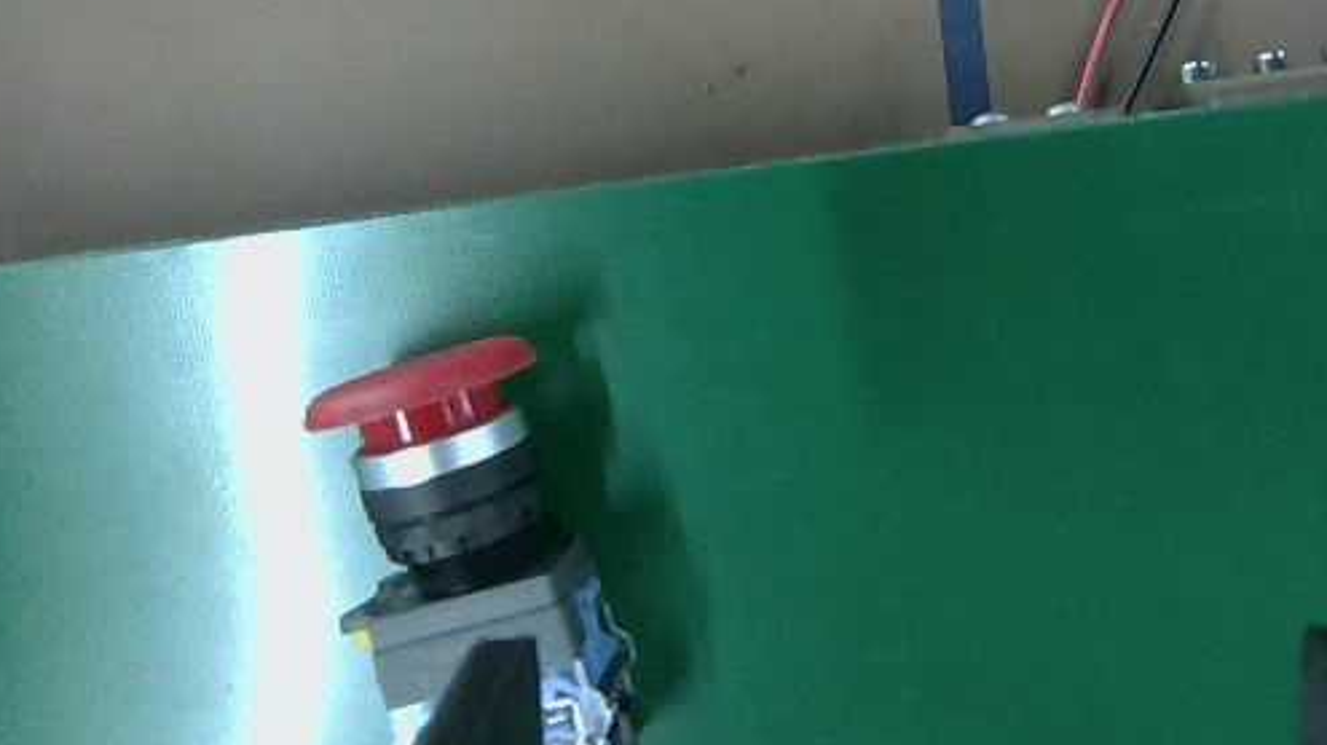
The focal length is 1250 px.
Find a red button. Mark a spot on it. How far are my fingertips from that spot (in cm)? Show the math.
Where the fingertips would meet: pixel (912, 660), depth ≈ 16.0 cm
Red button: pixel (430, 397), depth ≈ 21.8 cm
Ahead = object depth − fingertip depth = 21.8 − 16.0 = 5.8 cm
Right of the fingertips ≈ -8.0 cm
Down from the fingertips ≈ -2.5 cm
Straight-line distance = √(ahead² + right² + down²) = √(5.8² + (-8.0)² + (-2.5)²) = 10.2 cm
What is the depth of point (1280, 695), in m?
0.228
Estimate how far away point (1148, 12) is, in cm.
30.6
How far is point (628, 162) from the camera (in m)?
0.306
